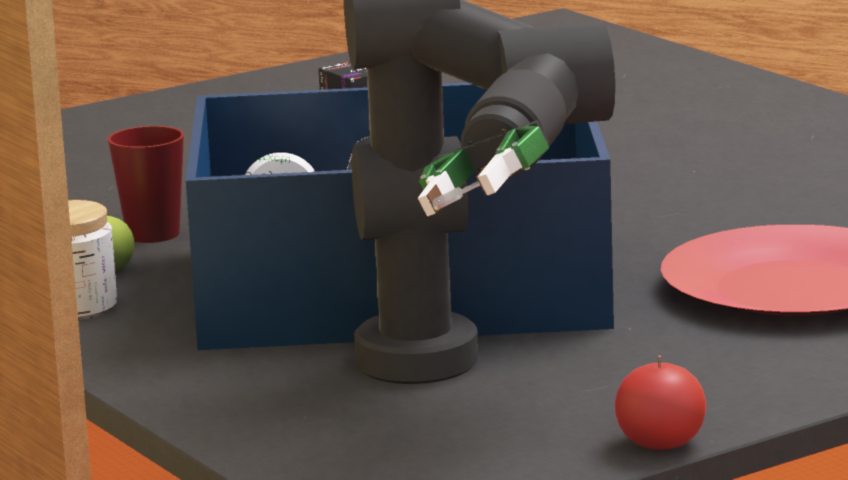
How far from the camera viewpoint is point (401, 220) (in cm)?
264.4

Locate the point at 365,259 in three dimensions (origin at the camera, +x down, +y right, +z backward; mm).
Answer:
(19, -56, -2767)

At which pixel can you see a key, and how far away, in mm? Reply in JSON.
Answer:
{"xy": [452, 196], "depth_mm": 2371}

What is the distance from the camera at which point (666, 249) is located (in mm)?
3018

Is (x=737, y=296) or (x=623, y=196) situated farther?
(x=623, y=196)

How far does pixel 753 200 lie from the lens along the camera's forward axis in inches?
124.53

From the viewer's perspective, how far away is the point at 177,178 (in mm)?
3099

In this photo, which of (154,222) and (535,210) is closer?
(535,210)

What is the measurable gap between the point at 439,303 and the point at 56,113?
2.317ft

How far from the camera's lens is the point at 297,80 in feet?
12.189

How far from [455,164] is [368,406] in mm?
297

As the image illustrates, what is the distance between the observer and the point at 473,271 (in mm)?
2775

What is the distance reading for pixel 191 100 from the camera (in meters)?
3.645

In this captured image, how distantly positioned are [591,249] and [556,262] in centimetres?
3.6

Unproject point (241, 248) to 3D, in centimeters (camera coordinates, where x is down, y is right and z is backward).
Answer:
(0.8, -17.3, -275.9)

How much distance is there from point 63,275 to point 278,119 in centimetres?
95.1

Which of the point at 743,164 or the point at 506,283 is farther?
the point at 743,164

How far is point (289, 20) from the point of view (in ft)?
18.972
